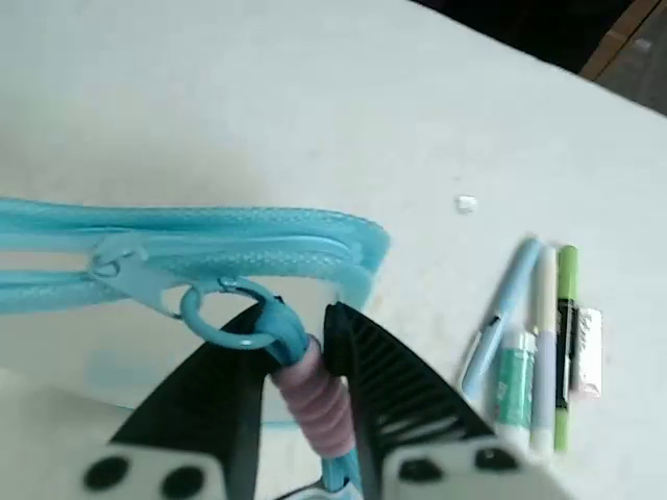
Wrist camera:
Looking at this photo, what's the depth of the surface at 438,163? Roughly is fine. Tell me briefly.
About 32 cm.
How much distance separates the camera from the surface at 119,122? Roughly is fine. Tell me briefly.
31 cm or so.
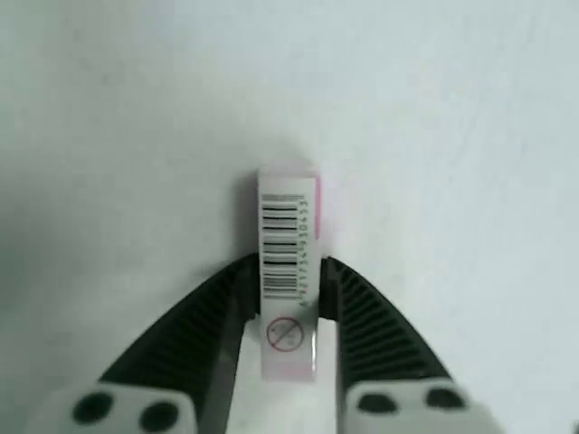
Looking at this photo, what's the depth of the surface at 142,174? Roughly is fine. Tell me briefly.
About 13 cm.
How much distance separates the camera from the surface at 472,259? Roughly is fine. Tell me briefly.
14 cm or so.
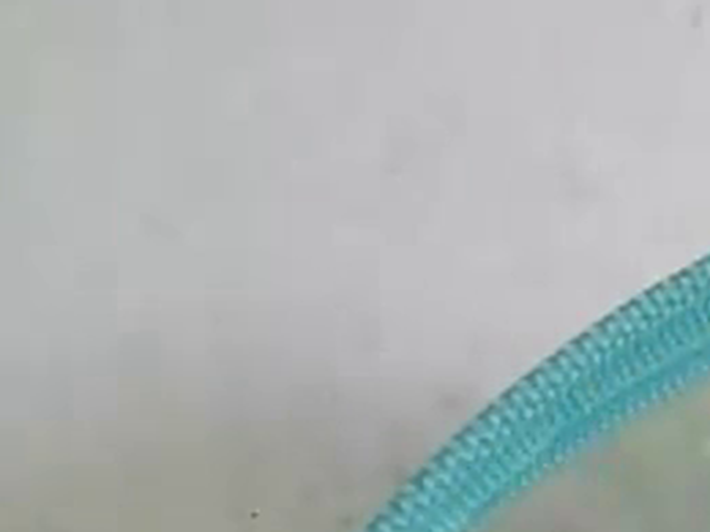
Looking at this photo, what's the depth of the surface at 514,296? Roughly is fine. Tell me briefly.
About 34 cm.
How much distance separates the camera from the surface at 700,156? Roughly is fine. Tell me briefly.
36 cm or so.
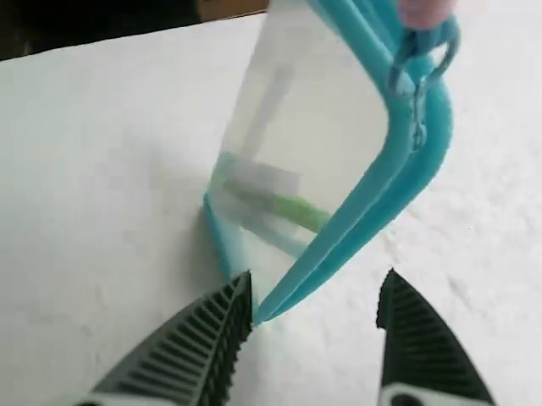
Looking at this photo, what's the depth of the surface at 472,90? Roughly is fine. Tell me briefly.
About 37 cm.
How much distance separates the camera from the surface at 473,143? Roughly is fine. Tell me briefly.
34 cm or so.
